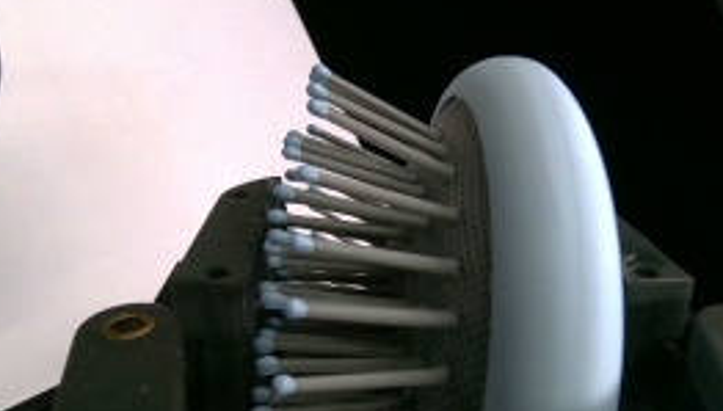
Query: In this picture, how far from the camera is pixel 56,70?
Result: 12.7 inches
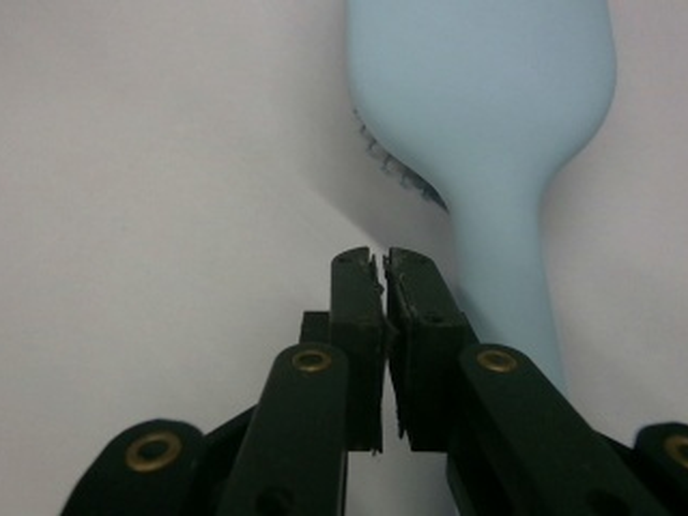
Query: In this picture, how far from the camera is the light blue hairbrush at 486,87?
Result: 4.4 inches
